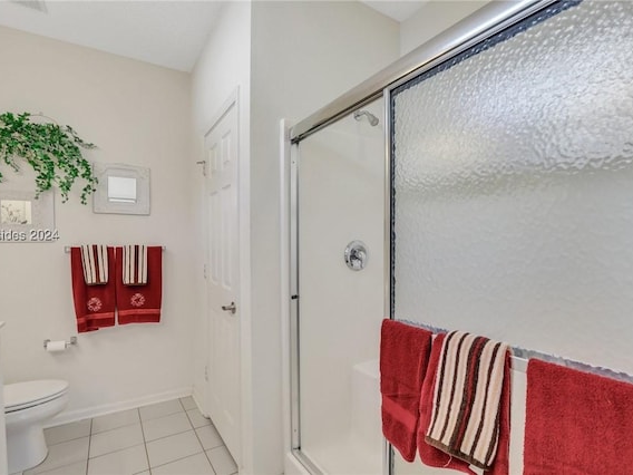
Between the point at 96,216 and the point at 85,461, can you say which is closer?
the point at 85,461

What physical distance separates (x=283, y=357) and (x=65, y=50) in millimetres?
2547

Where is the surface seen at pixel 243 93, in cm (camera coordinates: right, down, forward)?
(-36, -73, 170)

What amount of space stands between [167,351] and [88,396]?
1.82 feet

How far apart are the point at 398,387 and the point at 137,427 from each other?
2099 mm

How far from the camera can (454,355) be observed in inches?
32.4

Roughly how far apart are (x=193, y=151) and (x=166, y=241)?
29.3 inches

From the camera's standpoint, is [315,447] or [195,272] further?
[195,272]

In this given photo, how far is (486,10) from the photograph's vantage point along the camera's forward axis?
30.9 inches

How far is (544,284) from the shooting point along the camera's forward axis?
784mm

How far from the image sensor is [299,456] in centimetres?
164

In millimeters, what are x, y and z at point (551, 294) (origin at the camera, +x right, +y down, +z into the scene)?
(557, 136, 775)

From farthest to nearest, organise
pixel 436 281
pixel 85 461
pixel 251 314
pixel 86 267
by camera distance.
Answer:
1. pixel 86 267
2. pixel 85 461
3. pixel 251 314
4. pixel 436 281

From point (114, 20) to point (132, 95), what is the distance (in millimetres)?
545

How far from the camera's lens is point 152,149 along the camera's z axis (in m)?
2.65

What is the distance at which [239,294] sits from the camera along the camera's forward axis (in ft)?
5.91

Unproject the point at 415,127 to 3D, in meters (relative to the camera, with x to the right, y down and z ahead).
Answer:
(0.31, -0.34, 1.03)

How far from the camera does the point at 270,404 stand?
1.68m

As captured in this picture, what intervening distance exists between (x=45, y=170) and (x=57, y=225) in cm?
37

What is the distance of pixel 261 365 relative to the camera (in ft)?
5.44

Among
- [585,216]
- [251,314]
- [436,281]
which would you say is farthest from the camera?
[251,314]

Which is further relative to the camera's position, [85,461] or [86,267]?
[86,267]

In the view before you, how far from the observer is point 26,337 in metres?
2.27
